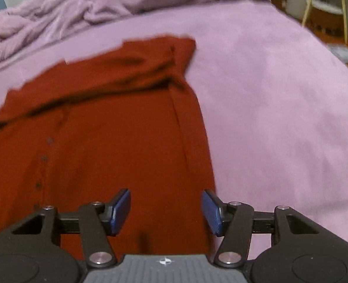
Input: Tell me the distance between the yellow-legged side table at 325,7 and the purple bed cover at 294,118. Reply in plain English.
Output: Straight-line distance, the yellow-legged side table at 325,7 to the purple bed cover at 294,118: 195.4 cm.
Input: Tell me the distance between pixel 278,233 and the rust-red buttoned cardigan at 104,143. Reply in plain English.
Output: Straight-line distance, pixel 278,233 to the rust-red buttoned cardigan at 104,143: 23.0 cm.
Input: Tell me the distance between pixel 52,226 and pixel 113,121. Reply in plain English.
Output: Straight-line distance, pixel 52,226 to pixel 113,121: 22.6 cm.
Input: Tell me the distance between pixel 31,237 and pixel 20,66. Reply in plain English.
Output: Straight-line distance, pixel 31,237 to pixel 20,66: 80.5 cm.
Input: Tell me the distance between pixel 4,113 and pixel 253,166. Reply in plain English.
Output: Straight-line distance, pixel 4,113 to pixel 253,166: 47.3 cm.
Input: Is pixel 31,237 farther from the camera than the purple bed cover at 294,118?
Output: Nope
